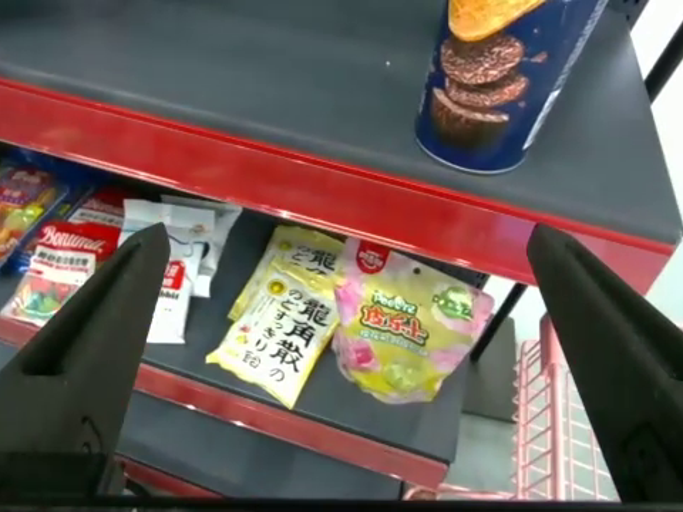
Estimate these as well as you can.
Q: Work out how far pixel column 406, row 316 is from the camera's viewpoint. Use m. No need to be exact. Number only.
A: 0.53
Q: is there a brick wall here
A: No
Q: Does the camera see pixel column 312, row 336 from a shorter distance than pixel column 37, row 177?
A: Yes
